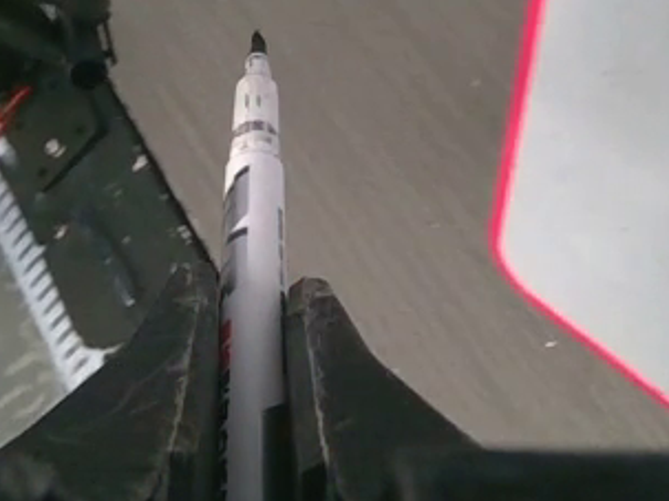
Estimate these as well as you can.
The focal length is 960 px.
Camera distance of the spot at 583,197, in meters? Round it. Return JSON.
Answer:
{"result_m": 0.34}
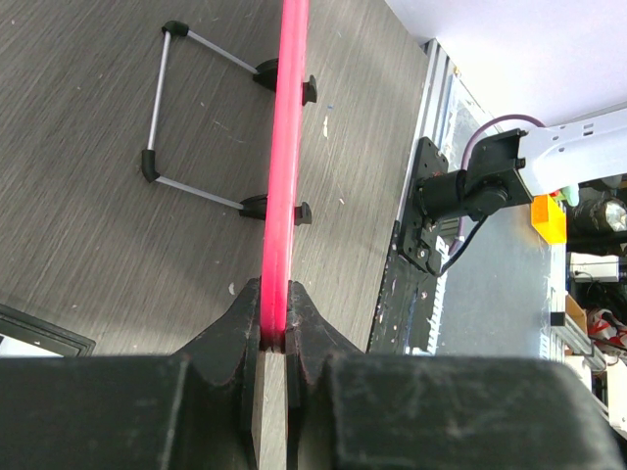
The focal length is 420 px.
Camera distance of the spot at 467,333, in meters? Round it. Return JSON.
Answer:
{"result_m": 0.65}
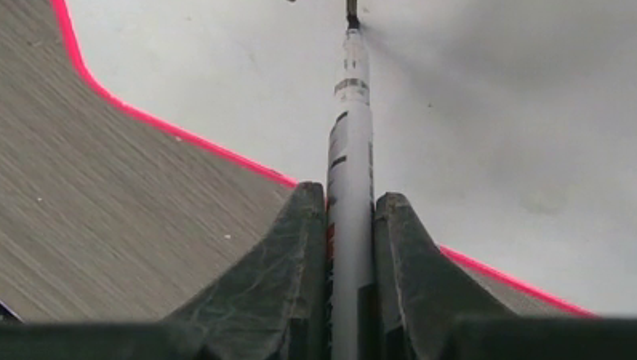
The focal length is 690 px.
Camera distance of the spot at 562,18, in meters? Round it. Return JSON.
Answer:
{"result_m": 0.15}
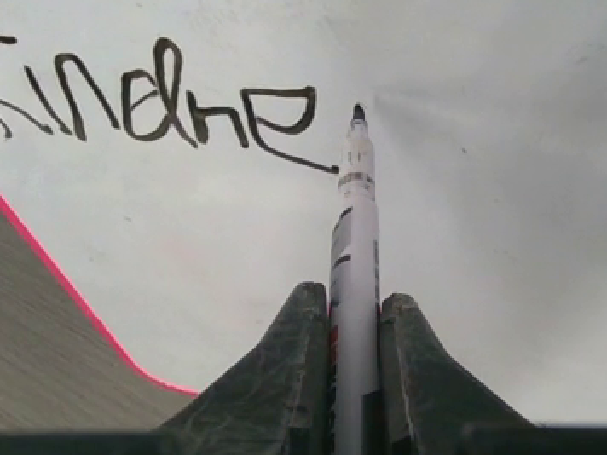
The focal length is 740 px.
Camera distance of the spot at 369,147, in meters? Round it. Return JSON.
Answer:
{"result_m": 0.18}
